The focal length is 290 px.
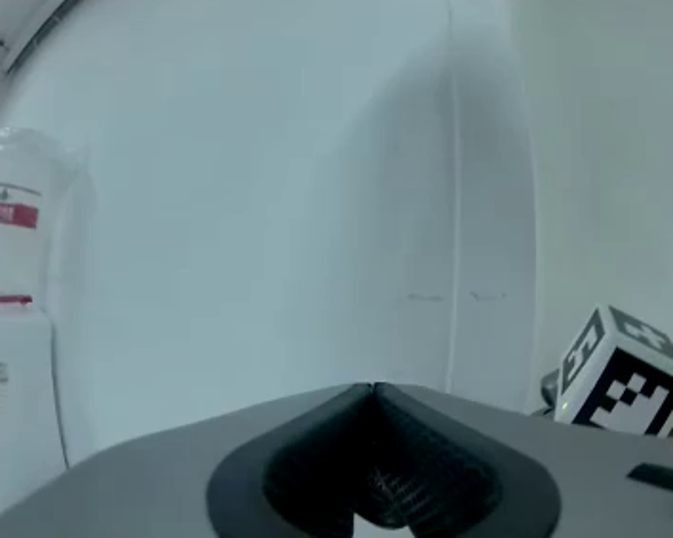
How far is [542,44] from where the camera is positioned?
454 mm

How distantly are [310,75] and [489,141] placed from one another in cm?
38.9

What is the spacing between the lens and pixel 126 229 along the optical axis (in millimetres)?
535

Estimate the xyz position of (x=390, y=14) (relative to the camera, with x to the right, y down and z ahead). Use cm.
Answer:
(10.5, -56.1, 49.0)

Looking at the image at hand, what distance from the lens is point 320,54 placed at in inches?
20.44

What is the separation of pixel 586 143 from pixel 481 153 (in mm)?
241

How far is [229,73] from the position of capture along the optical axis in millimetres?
521

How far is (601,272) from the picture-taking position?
419mm

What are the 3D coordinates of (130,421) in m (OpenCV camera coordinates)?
(-0.480, 0.352, 0.565)

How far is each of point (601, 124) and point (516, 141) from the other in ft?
0.715

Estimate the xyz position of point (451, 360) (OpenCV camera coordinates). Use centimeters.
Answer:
(21.1, 17.4, 50.1)

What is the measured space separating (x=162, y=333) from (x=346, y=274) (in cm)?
39.6

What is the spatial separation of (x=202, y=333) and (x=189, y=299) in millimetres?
72

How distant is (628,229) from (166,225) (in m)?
0.922

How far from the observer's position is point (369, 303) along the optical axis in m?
0.505

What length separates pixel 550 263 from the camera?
1.488ft

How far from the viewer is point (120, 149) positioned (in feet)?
1.730

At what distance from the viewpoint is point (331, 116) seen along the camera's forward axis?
1.670 feet
